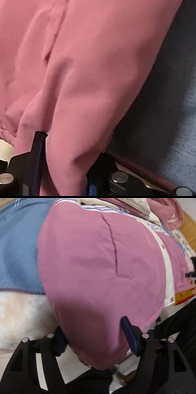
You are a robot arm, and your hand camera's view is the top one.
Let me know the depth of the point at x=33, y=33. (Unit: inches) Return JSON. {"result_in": 5.6}
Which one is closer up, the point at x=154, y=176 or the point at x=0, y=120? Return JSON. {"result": "point at x=154, y=176"}
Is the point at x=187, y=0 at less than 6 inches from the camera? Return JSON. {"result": true}
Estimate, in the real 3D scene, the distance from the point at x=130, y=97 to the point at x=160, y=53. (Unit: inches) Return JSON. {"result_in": 1.2}
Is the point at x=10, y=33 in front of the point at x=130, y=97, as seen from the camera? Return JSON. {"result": false}
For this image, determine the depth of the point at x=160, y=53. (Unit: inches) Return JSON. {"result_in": 4.2}
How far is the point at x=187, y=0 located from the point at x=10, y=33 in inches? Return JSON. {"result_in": 5.5}
